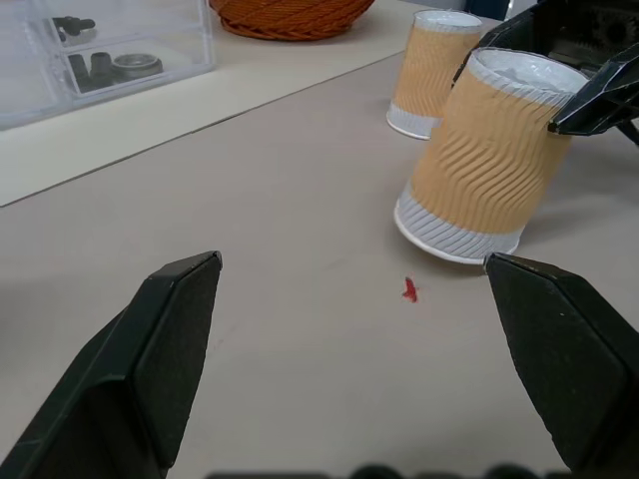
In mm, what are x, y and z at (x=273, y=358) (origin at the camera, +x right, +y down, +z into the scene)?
(-20, 51, 170)

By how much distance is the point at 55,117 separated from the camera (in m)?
0.34

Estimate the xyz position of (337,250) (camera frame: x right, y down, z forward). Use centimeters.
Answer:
(1.0, 0.6, 22.3)

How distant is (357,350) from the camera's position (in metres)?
0.17

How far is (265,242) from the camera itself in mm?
225

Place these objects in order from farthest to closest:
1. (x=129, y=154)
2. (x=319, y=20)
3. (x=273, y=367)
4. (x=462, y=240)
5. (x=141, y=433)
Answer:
(x=319, y=20), (x=129, y=154), (x=462, y=240), (x=273, y=367), (x=141, y=433)

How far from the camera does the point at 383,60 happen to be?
48.4 cm

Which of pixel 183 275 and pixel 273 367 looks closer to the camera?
pixel 183 275

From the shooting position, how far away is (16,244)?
0.720ft

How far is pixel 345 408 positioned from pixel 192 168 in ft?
0.67

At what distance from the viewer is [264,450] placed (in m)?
0.14

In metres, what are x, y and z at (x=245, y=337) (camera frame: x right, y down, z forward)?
(-0.034, 0.044, 0.178)

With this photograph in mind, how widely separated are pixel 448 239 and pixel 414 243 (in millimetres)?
18

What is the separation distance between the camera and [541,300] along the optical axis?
0.08 metres

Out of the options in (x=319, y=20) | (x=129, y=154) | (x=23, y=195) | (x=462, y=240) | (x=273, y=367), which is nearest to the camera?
(x=273, y=367)

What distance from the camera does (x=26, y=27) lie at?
12.13 inches

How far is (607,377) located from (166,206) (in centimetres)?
24.0

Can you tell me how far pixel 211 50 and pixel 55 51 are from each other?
0.498ft

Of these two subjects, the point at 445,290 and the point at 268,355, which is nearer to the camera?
the point at 268,355

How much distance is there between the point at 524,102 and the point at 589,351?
126 millimetres

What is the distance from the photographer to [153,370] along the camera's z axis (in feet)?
0.21

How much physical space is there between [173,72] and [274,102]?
121 millimetres

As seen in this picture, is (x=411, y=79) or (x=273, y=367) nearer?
(x=273, y=367)
